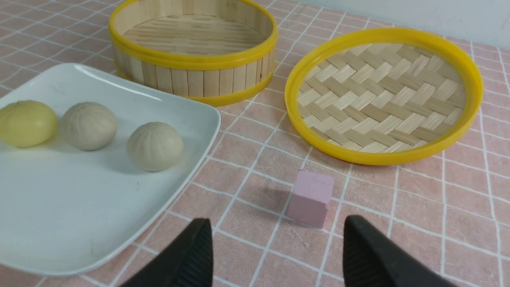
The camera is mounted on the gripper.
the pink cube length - 49 mm.
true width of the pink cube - 33 mm.
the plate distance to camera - 307 mm.
